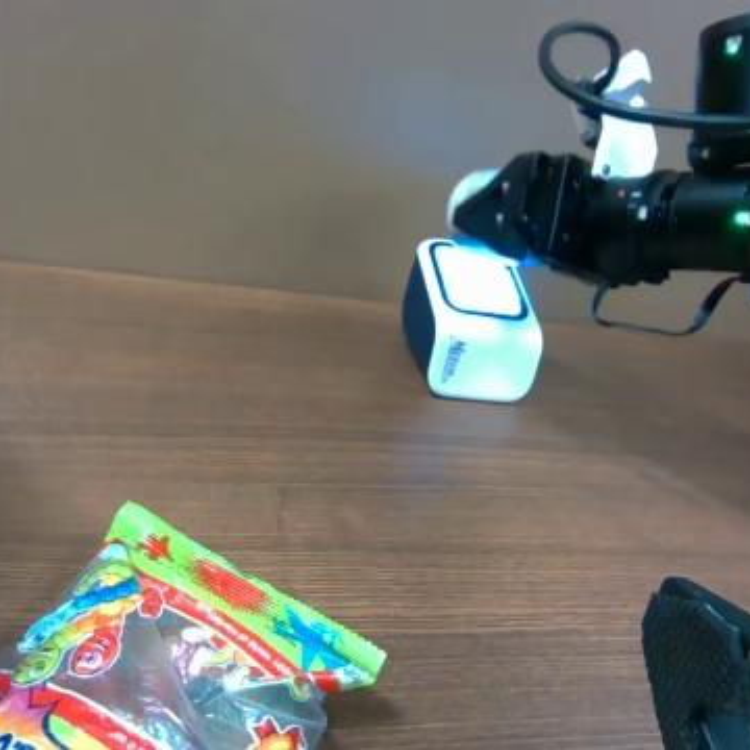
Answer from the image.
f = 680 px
how much further does the gripper need to advance to be level with the packet
(a) 4.6 in
(b) 2.5 in
a
Is the packet left or right of the robot hand?
(a) left
(b) right
a
To aim straight at the packet, how far up or down in the tool frame should the gripper travel?
(a) up: 5.6 in
(b) down: 5.6 in
b
